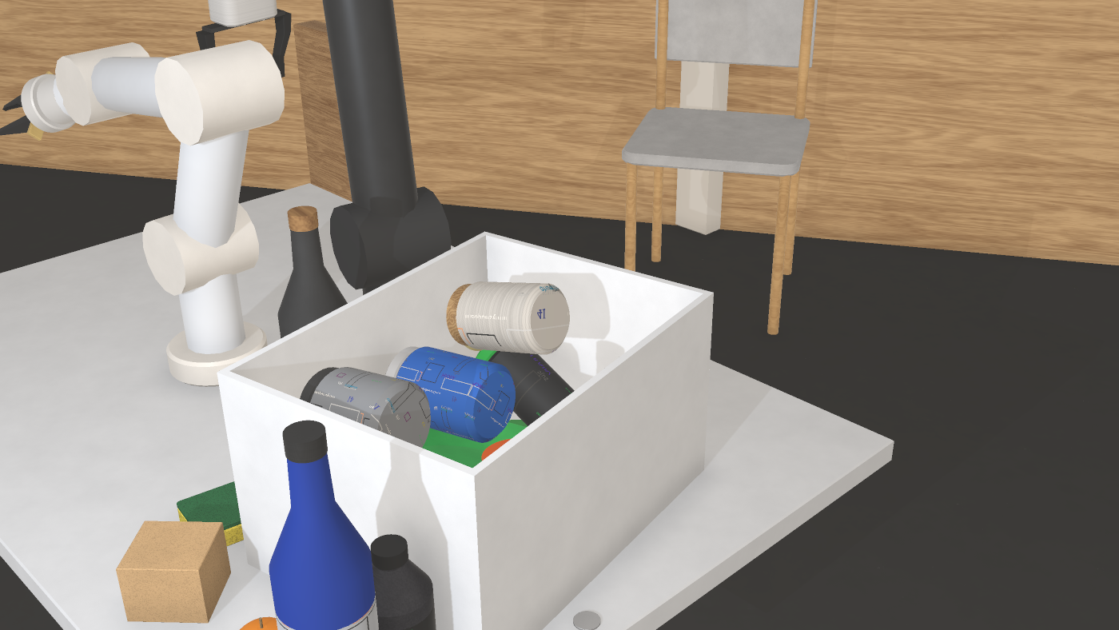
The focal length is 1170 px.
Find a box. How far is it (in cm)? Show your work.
Position in the image: (174, 572)
Edges: (116, 570), (230, 573)
Apparent size = sqrt((230 - 116)^2 + (573 - 570)^2) = 114 px
Actual size: about 10.9 cm
Distance from the camera = focal length * actual size / apparent size = 1170 * 10.9 / 114 = 111.9 cm
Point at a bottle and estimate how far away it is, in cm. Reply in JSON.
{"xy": [319, 547], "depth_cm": 84.7}
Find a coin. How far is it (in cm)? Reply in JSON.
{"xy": [587, 620], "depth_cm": 109.1}
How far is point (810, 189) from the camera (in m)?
3.53
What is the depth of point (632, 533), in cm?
119.6
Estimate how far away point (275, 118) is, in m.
1.34
